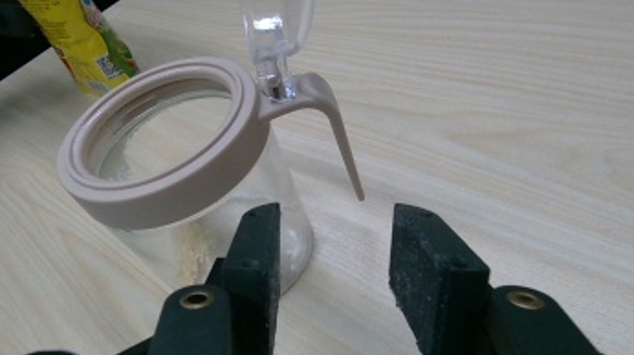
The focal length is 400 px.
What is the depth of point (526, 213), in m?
0.189
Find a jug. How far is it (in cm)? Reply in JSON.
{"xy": [169, 187], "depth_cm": 12.3}
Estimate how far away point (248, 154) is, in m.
0.138
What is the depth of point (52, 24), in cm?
29.2
